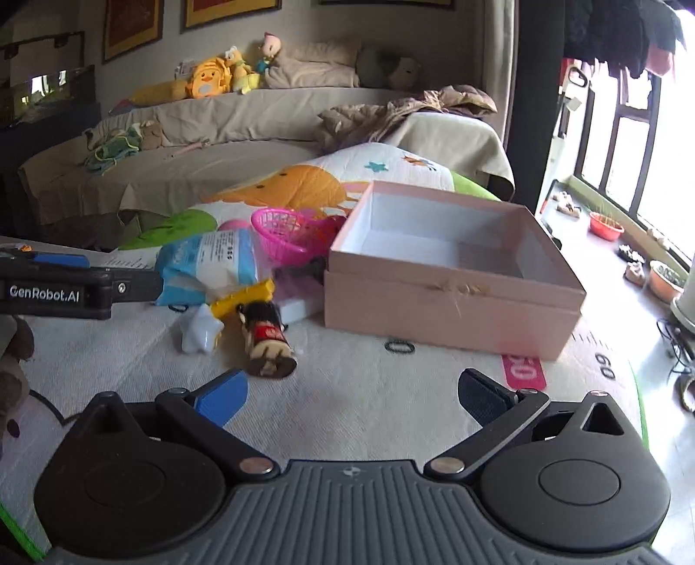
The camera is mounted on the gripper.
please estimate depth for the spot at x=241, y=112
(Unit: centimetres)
Maybe 139.4 cm.
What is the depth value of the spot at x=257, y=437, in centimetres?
It's roughly 17.3 cm from the lens.
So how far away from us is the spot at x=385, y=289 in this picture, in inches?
Roughly 8.9 in.
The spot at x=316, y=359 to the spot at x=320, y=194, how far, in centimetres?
approx 35.4 cm
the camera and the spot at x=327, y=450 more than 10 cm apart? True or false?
true
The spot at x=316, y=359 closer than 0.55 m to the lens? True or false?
true
